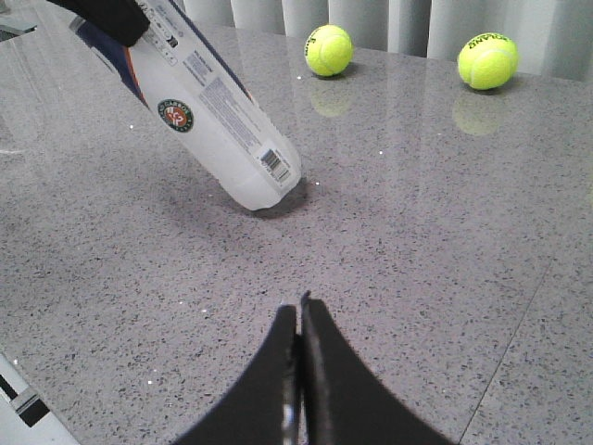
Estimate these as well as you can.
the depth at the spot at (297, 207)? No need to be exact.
Around 41 centimetres.
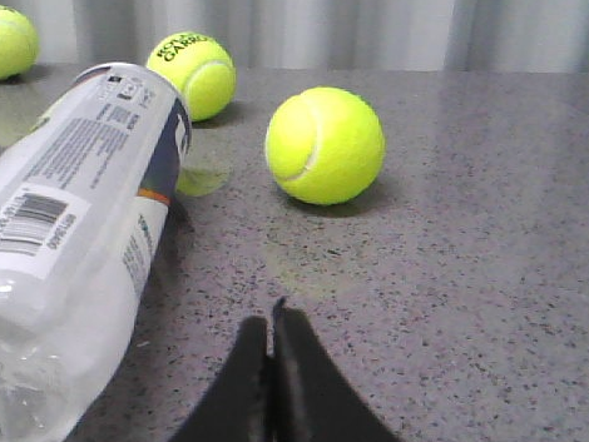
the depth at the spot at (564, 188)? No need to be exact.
Around 37 centimetres.
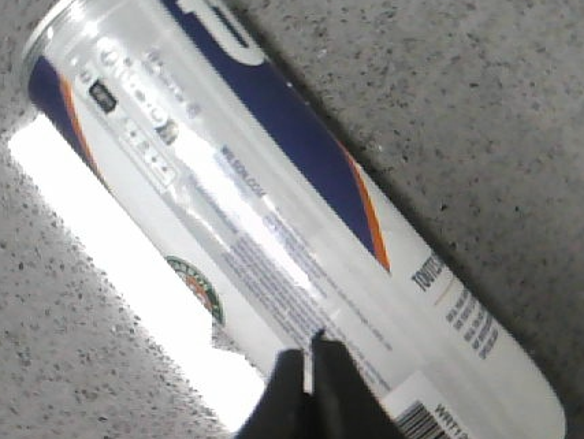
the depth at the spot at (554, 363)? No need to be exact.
Around 26 centimetres.
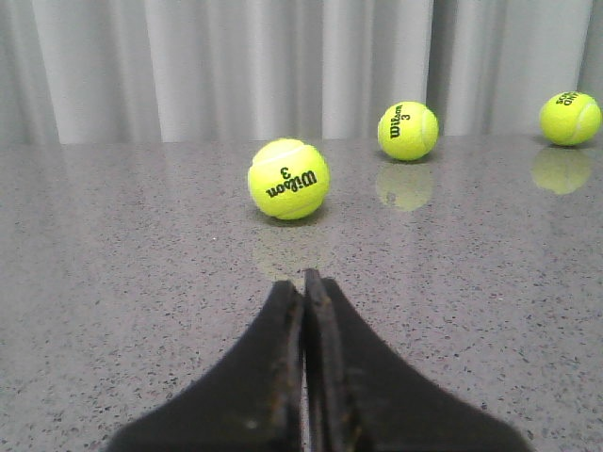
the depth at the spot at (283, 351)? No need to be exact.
Around 8 centimetres.
